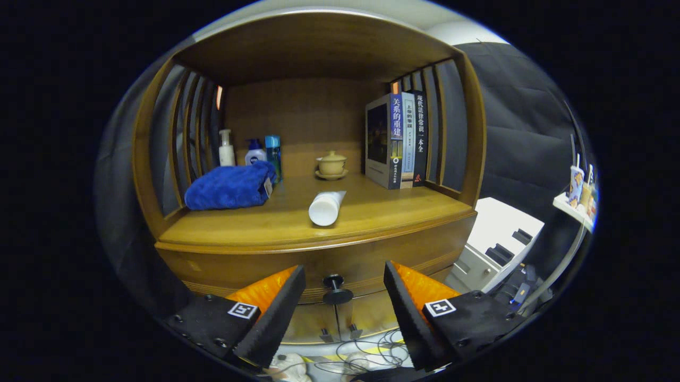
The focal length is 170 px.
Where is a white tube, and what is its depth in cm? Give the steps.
Location: (325, 207)
Endpoints: (311, 202), (339, 211)
Size in pixels = sqrt((339 - 311)**2 + (211 - 202)**2) = 29 px
True size ~ 3.7 cm
Distance from the camera = focal length * true size / size in pixels = 170 * 3.7 / 29 = 21.7 cm
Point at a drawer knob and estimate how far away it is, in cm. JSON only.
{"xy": [337, 289], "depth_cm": 19.2}
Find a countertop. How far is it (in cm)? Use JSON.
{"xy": [372, 215], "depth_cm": 26.5}
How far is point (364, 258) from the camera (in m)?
0.22
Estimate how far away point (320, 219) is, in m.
0.22
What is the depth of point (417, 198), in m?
0.33
